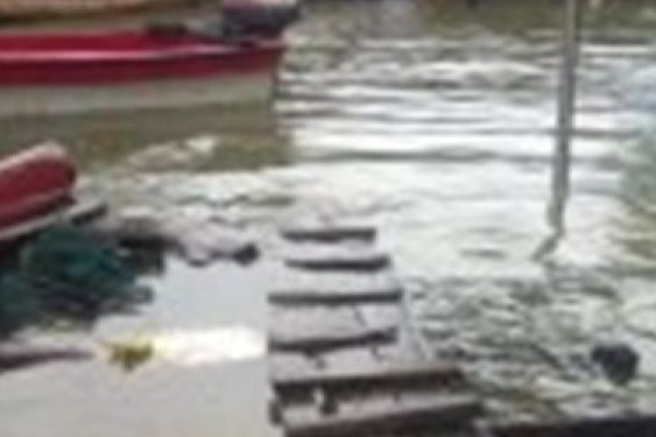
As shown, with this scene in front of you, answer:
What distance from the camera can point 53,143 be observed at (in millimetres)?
15466

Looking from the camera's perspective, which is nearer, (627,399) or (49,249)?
(627,399)

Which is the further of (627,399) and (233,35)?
(233,35)

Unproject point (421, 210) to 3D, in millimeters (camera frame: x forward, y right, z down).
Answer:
(13009, 639, -56)

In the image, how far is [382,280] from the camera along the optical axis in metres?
9.82

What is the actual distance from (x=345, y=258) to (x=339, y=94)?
9836mm

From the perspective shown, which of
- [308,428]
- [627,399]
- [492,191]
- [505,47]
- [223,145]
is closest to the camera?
[308,428]

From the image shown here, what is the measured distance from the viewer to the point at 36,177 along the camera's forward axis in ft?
34.7

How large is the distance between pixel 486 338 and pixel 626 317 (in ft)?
3.09

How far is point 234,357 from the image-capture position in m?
9.12

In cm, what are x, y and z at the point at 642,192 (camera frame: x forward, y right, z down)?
(1389, 229, -19)

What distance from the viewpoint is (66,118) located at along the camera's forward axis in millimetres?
17079

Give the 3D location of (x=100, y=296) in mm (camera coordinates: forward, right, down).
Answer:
(10144, -1228, 423)

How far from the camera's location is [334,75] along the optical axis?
22238 millimetres

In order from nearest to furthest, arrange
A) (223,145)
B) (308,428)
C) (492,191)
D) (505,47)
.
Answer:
(308,428) < (492,191) < (223,145) < (505,47)

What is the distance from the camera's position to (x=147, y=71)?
57.1 ft

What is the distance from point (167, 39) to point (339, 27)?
11968 millimetres

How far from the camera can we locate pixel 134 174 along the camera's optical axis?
14750 mm

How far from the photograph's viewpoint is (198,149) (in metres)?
16.1

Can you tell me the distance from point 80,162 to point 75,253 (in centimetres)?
501

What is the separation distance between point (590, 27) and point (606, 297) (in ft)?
69.1

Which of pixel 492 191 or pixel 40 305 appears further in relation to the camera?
pixel 492 191

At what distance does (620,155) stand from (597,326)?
6.26 metres
